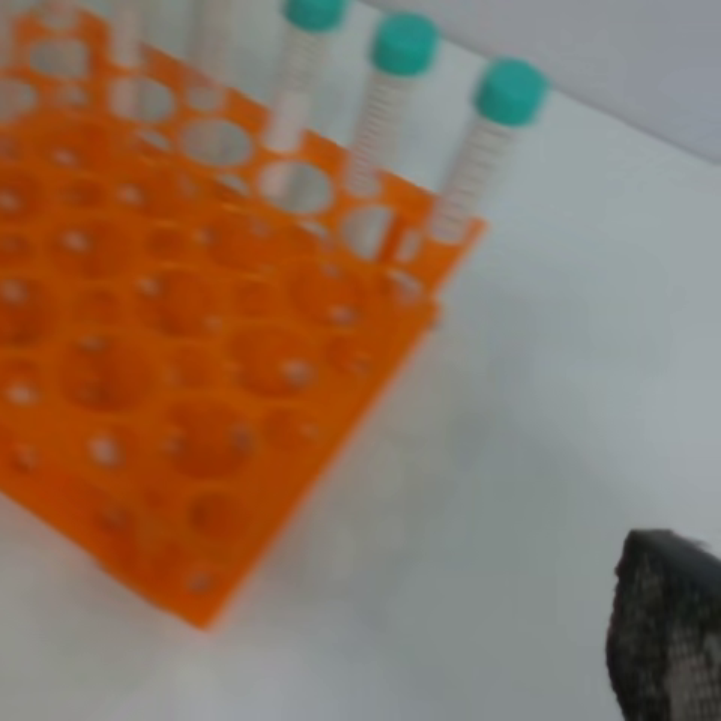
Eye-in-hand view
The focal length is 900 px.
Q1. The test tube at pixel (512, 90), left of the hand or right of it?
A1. Right.

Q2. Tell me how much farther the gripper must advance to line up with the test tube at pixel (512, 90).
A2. 0.181 m.

